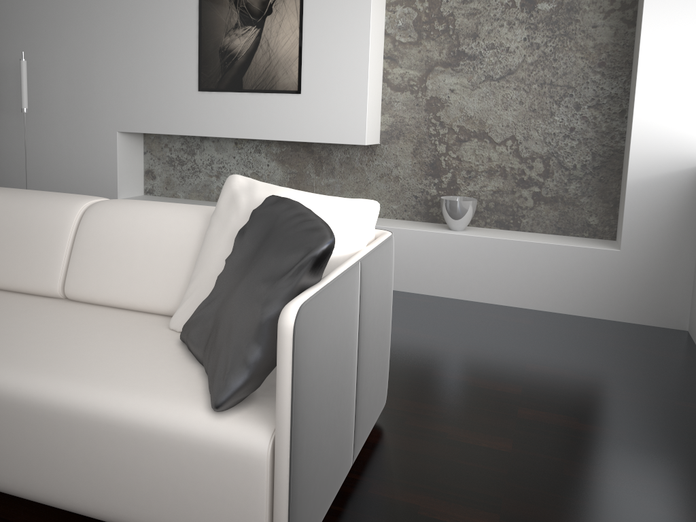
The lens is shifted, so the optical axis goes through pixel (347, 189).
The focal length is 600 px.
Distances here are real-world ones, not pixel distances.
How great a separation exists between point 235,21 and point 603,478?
317 cm

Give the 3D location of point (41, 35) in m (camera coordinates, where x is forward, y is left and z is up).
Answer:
(4.38, 2.24, 1.12)

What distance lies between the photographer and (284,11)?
370cm

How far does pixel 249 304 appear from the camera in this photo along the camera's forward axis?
1.43 metres

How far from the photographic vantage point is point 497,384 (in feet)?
7.87

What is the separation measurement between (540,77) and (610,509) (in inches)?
95.8

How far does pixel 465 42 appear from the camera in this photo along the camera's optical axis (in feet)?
11.9

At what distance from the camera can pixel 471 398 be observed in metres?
2.27

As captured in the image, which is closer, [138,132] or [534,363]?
[534,363]

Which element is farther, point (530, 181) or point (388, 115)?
point (388, 115)

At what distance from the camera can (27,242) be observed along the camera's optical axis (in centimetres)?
216

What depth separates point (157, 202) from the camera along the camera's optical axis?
2.18 m

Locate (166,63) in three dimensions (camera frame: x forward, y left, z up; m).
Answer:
(4.04, 1.22, 0.85)

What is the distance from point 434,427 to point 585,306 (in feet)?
5.24

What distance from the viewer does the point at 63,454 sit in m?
1.42

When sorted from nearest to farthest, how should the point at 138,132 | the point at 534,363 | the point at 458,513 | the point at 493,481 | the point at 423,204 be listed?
the point at 458,513
the point at 493,481
the point at 534,363
the point at 423,204
the point at 138,132

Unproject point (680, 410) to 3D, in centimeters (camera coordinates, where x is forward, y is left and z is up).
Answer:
(223, -124, -83)

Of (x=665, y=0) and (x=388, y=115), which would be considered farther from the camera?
(x=388, y=115)

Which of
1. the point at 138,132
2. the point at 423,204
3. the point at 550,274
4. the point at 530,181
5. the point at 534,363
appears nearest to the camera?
the point at 534,363

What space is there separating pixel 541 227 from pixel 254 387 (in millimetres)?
2621

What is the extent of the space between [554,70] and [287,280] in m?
2.65

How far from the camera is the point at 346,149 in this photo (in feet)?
13.0

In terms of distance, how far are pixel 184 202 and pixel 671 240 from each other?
3066 millimetres
